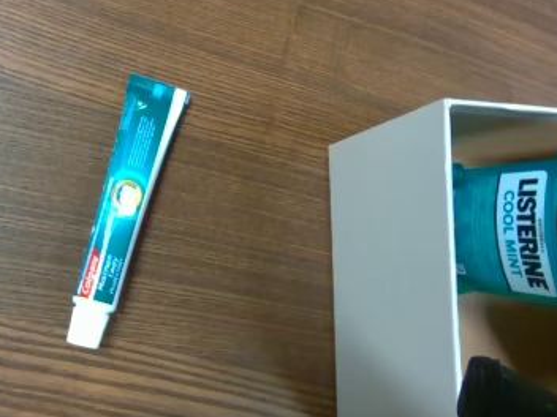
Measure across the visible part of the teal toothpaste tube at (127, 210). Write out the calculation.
Actual span: about 14.2 cm
Endpoints: (93, 347), (160, 82)
Apparent span = sqrt((160 - 93)^2 + (347 - 82)^2) = 273 px
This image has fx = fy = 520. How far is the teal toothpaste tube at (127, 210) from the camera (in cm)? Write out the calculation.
Depth = focal length * actual span / apparent span = 520 * 14.2 / 273 = 27.0 cm
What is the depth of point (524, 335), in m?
0.34
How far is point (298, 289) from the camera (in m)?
0.30
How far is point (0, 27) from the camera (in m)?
0.27
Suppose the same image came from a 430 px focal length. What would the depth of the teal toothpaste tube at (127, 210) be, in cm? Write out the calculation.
Depth = focal length * actual span / apparent span = 430 * 14.2 / 273 = 22.4 cm
